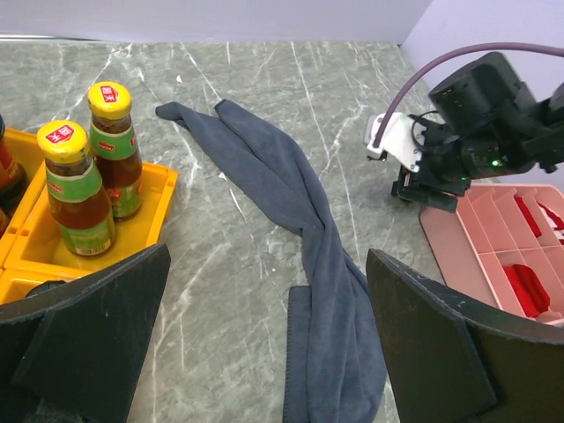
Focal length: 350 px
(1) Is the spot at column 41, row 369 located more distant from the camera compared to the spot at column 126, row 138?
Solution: No
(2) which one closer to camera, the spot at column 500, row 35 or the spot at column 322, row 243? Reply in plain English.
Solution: Pretty sure it's the spot at column 322, row 243.
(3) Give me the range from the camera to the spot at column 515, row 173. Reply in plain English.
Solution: I'd say 14 inches.
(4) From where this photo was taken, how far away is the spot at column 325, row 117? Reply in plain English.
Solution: 26 inches.
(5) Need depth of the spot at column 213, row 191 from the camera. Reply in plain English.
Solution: Roughly 19 inches from the viewpoint.
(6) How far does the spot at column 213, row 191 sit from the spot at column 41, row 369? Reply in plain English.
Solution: Around 17 inches.
